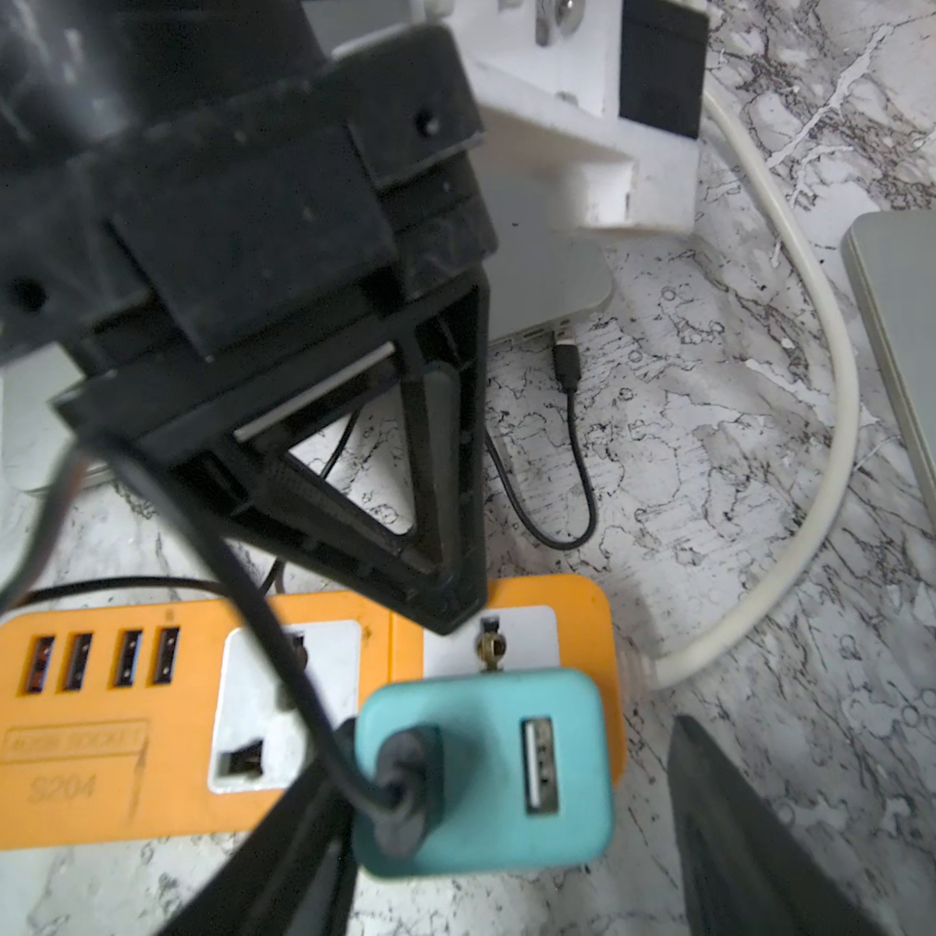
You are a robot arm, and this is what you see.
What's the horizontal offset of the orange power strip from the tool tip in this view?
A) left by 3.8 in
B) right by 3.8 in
A)
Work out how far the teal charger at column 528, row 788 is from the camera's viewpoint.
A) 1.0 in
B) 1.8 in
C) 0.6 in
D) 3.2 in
D)
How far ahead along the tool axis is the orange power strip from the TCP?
0.8 in
